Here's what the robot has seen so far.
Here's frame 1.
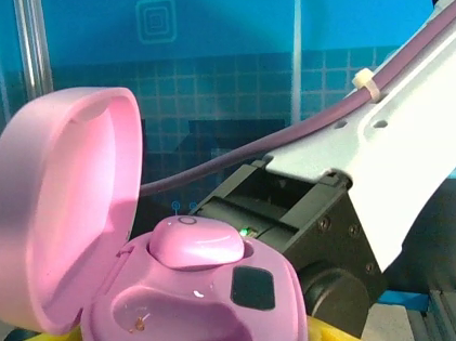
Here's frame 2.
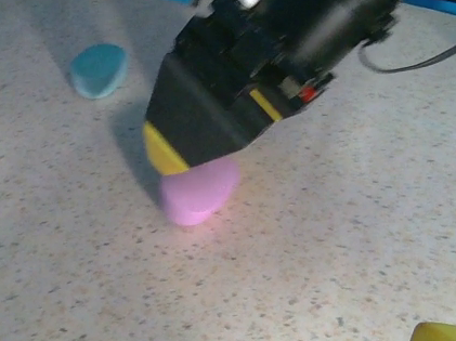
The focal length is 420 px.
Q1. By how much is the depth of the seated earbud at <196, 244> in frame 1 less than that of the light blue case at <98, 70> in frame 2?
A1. 0.271 m

